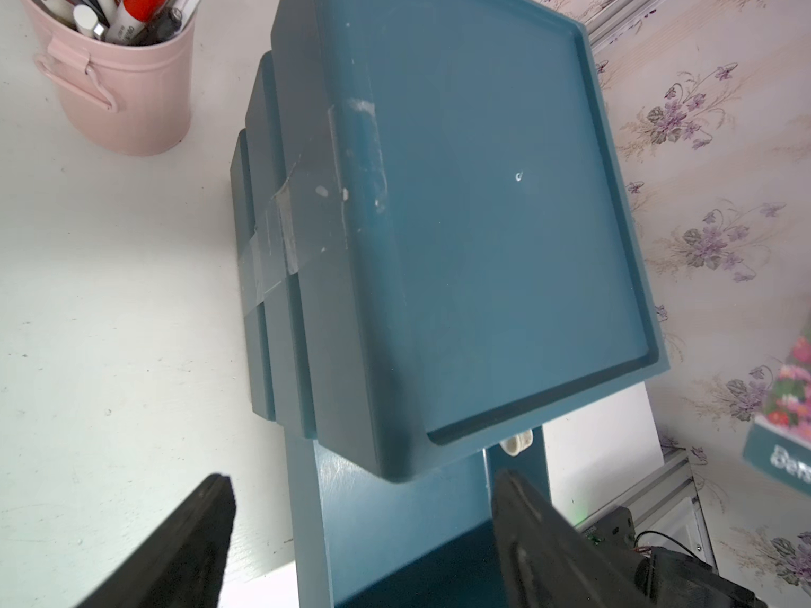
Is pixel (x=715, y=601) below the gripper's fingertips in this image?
yes
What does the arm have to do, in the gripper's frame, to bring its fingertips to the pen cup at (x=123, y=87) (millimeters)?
154 left; 92 up; 192 forward
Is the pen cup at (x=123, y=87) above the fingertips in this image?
yes
